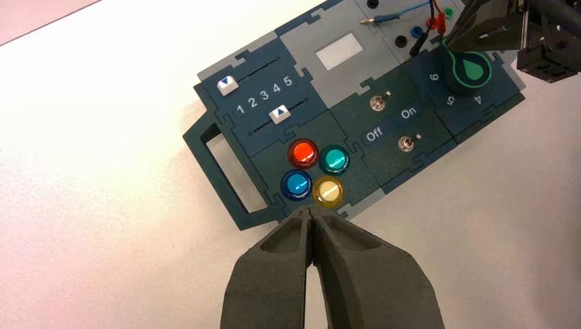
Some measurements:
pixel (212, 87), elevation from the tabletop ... 8.3 cm
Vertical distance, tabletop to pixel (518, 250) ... 0.0 cm
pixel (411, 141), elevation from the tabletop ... 8.6 cm
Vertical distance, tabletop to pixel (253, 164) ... 8.6 cm
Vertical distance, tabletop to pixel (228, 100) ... 8.4 cm
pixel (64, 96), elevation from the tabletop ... 0.0 cm
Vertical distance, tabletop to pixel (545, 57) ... 21.4 cm
